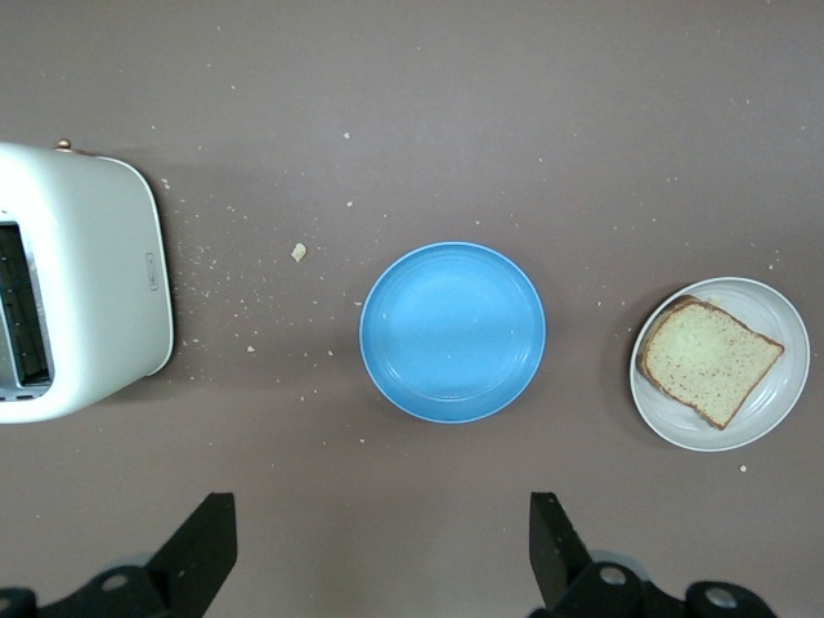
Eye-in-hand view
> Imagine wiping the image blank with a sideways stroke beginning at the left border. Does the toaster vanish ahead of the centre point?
Yes
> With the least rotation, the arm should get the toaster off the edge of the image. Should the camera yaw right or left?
Right
